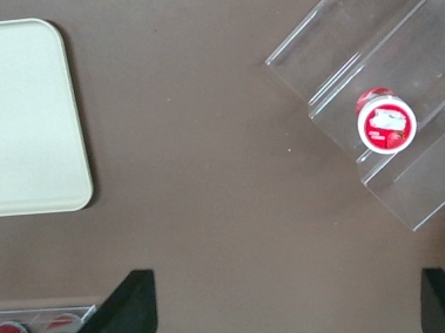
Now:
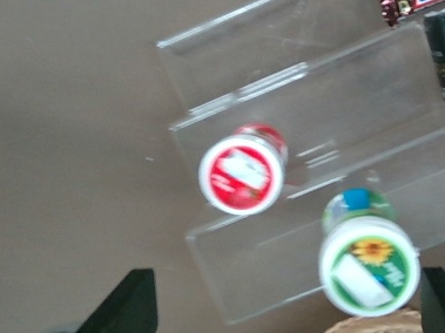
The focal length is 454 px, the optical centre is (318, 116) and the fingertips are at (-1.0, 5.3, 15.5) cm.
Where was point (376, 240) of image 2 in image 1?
out of view
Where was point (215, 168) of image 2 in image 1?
[369, 127]
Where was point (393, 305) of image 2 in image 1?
out of view
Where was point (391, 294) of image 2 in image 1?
out of view
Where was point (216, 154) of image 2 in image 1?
[365, 118]
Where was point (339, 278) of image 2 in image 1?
out of view
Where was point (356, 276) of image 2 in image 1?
out of view
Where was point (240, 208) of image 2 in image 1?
[394, 147]
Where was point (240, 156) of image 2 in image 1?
[381, 112]
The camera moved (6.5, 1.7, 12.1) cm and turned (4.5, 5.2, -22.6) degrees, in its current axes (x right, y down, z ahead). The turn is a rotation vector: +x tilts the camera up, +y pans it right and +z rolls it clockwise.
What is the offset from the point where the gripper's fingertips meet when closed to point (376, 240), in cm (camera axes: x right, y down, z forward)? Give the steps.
In image 1: out of view, so can't triangulate
Estimated depth ≈ 24.9 cm
Right of the camera = (x - centre x) · depth / focal length = (376 - 318) · 24.9 / 454 = 3.2 cm
Down from the camera = (y - centre y) · depth / focal length = (240 - 116) · 24.9 / 454 = 6.8 cm
Offset = (right, down, depth) - fingertips = (3.2, 6.8, 24.9) - (-1.0, 5.3, 15.5) = (4.2, 1.5, 9.4) cm
Between the fingers? no
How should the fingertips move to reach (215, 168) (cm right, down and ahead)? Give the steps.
In image 1: (369, 127)
Lens distortion: small
With the camera's turn undone = (369, 127) rotated by (-4.5, -5.2, 22.6) degrees = (314, 173)
Disparity in x = 314 - 215 = 99 px
Pixels from centre = 314 - 318 = -4 px
Depth = (focal length · move right - pixels from centre · move ahead) / disparity = (454 · 6.5 - (-4) · 12.1) / 99 = (2951 - (-48.4)) / 99 = 2999.4 / 99 = 30.3 cm
Right of the camera = (x - centre x) · depth / focal length = (215 - 318) · 30.3 / 454 = -6.9 cm
Down from the camera = (y - centre y) · depth / focal length = (168 - 116) · 30.3 / 454 = 3.5 cm
Offset = (right, down, depth) - fingertips = (-6.9, 3.5, 30.3) - (-1.0, 5.3, 15.5) = (-5.9, -1.8, 14.8) cm
Between the fingers? no
